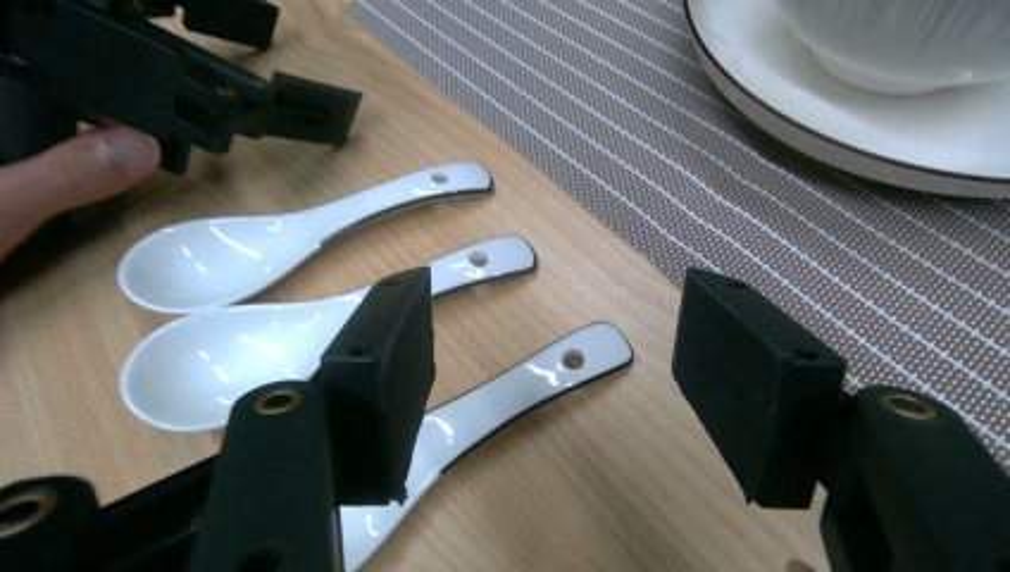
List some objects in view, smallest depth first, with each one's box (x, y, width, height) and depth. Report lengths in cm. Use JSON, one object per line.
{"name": "white ceramic spoon", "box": [338, 322, 296, 248], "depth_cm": 15.5}
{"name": "white bowl", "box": [777, 0, 233, 95], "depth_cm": 15.7}
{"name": "white ceramic spoon", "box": [121, 236, 415, 195], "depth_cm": 16.3}
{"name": "white plate", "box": [684, 0, 326, 198], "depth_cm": 18.2}
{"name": "white ceramic spoon", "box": [119, 164, 374, 148], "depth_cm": 18.4}
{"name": "gray striped placemat", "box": [350, 0, 660, 470], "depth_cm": 22.1}

